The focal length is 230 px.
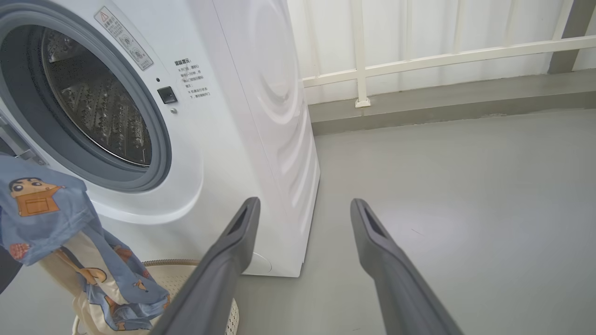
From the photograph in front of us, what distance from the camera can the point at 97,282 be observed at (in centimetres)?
30.2

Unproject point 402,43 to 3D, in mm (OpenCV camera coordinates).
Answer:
(432, -504, 909)

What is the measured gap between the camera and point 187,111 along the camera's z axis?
0.993 ft

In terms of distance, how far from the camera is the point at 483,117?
0.85 metres

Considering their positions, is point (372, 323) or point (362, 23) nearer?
point (372, 323)

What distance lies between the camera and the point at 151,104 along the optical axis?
0.32 meters

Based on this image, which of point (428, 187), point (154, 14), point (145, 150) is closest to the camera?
point (154, 14)

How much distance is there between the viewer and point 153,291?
1.095 feet

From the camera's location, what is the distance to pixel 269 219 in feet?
1.30

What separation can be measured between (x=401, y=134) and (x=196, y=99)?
81.9 centimetres

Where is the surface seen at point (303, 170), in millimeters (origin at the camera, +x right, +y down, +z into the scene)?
(19, 8, 580)

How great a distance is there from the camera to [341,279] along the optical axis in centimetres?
49.2

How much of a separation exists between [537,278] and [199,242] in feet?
2.15

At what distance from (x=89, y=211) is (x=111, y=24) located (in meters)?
0.23

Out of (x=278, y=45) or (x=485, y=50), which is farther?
(x=485, y=50)

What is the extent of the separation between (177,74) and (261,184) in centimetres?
18.4

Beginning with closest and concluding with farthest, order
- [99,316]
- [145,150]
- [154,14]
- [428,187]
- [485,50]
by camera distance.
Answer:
[154,14] < [99,316] < [145,150] < [428,187] < [485,50]

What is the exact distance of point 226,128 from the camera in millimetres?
299

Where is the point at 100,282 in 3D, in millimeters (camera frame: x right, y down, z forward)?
(-268, 159, 301)

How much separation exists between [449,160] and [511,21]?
23.90 inches

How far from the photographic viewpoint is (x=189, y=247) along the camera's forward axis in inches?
19.86

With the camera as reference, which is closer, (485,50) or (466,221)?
(466,221)

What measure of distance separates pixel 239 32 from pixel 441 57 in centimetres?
89.6
